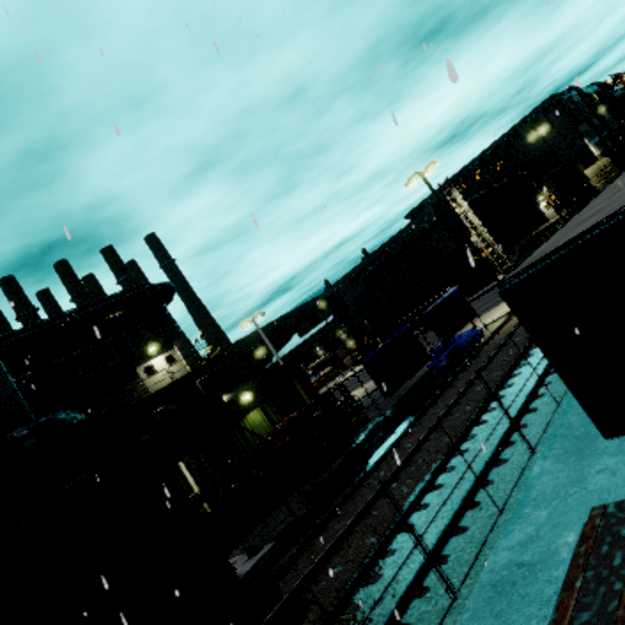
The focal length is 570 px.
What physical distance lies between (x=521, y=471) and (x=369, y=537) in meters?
4.59

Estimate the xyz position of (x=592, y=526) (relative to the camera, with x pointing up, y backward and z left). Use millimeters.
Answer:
(-2238, -6069, -2981)

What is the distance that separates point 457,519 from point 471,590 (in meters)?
2.19

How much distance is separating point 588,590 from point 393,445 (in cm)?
1558

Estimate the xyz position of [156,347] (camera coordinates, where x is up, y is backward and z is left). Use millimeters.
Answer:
(-2046, -37939, 9806)

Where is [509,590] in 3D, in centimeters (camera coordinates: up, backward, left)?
(-412, -884, -299)

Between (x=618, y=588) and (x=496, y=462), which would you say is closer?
(x=618, y=588)

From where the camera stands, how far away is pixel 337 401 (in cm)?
3701

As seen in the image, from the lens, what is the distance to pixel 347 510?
698 inches

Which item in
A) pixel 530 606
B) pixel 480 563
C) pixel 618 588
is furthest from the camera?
pixel 480 563

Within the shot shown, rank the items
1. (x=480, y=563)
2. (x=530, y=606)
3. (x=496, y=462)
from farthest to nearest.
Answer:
(x=496, y=462) → (x=480, y=563) → (x=530, y=606)

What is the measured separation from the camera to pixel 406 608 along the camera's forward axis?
9933 mm

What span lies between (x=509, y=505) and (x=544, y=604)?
2859 mm

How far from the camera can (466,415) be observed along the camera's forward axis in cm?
1878

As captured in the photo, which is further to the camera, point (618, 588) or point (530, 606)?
point (530, 606)

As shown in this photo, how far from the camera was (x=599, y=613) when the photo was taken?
4.95 metres

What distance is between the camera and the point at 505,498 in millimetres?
11342

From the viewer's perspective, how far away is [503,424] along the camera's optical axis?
15.2m

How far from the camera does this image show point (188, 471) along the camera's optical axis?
87.9 ft

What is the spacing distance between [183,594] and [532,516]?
674cm

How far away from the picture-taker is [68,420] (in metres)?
15.8

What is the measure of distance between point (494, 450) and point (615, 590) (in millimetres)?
8283
